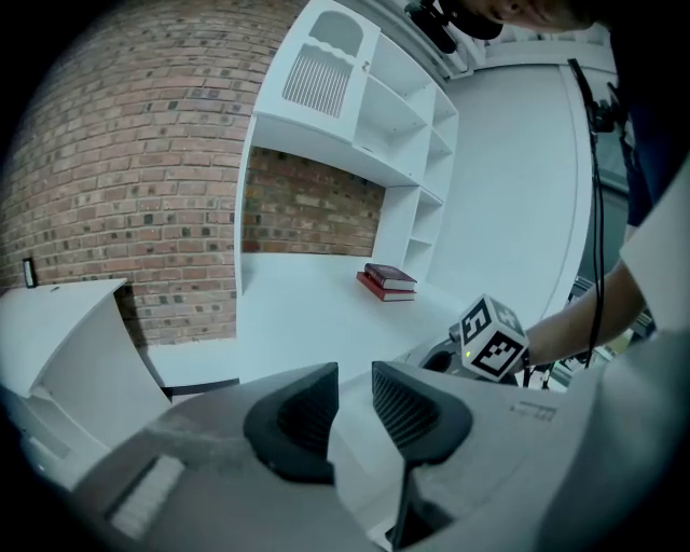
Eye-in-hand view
point (394, 254) depth from viewpoint (cm):
83.4
line length point (480, 321) to point (335, 347) (cm):
26.8
point (480, 321) depth value (cm):
16.8
d(point (248, 142), point (245, 273)) (cm):
47.3
shallower of point (427, 332) and point (335, 347):
point (335, 347)
point (292, 133) vs point (248, 142) nearer:
point (248, 142)
